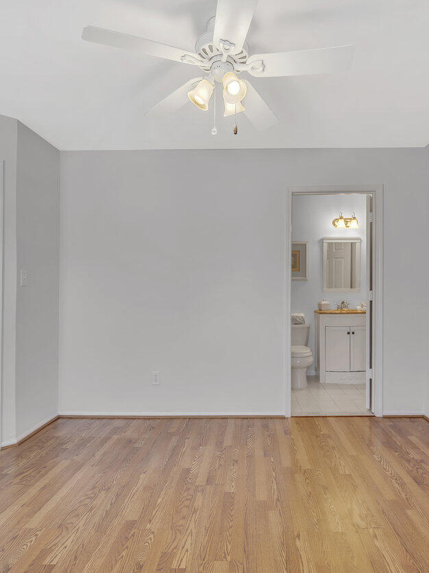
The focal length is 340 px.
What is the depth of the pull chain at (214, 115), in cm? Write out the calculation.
Edges: (214, 94), (214, 136)
Actual size: about 20.2 cm
Size in pixels = 136 - 94 = 42 px
Depth = focal length * actual size / size in pixels = 340 * 20.2 / 42 = 163.5 cm
